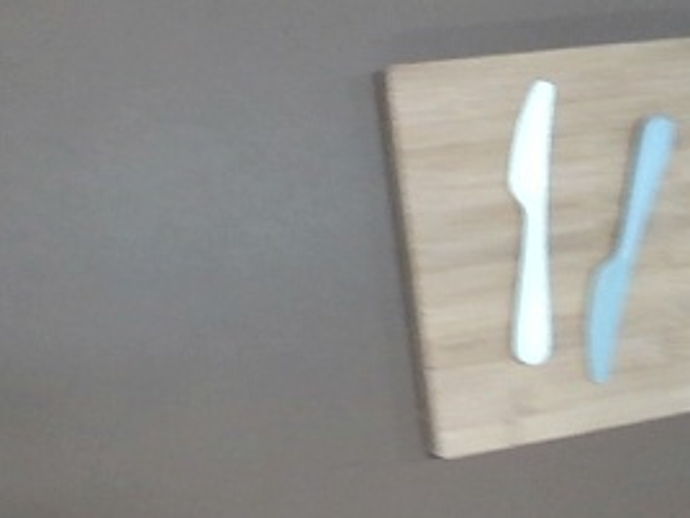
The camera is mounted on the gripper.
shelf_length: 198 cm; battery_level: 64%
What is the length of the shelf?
198 cm
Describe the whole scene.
A light wooden board rests on a plain grey-brown surface, at the right side of the view and cut off by the edge of the photo. Two knives lie on it, a white one on the left and a light blue one on the right. The rest of the surface is empty.
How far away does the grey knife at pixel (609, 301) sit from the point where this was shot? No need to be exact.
64 centimetres.
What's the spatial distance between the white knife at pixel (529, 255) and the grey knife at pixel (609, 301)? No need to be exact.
6 centimetres.
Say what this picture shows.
A white knife and a light blue knife lie on a wooden board on a grey-brown surface.
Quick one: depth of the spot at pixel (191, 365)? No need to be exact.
57 centimetres.
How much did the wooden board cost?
Can't tell from the photo.
